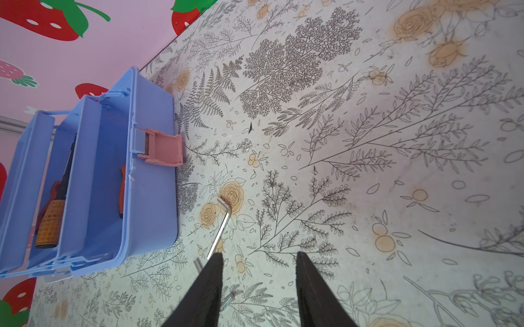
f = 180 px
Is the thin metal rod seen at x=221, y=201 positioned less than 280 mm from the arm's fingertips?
yep
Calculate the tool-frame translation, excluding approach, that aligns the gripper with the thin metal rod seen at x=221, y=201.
44 mm to the left, 58 mm down
